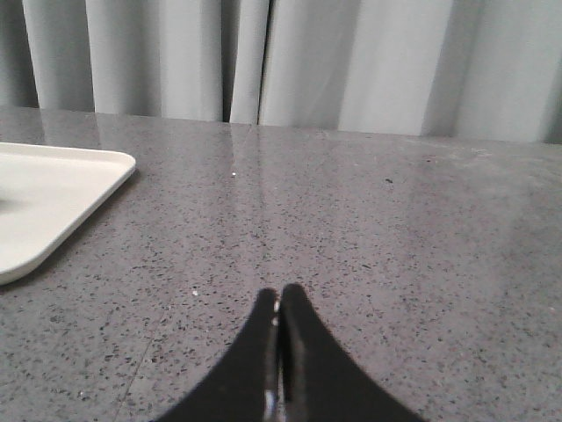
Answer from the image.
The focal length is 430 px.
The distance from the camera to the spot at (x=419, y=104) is 60.5 cm.
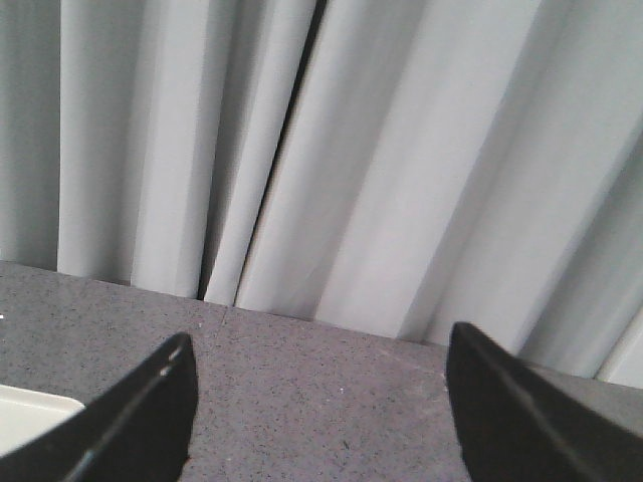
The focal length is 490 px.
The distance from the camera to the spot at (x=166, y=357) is 9.7 cm.
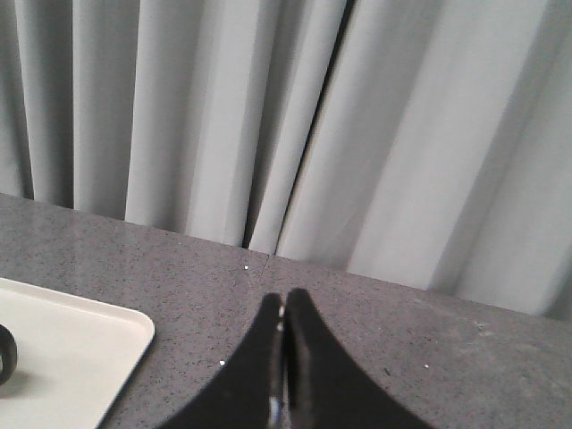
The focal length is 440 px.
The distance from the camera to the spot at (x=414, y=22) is 55.2 cm.
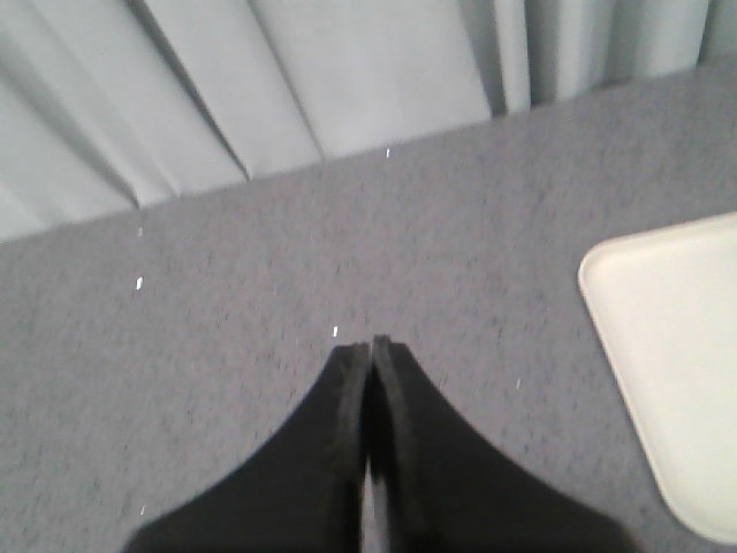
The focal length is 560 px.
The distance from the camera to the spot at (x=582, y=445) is 37.9 cm.
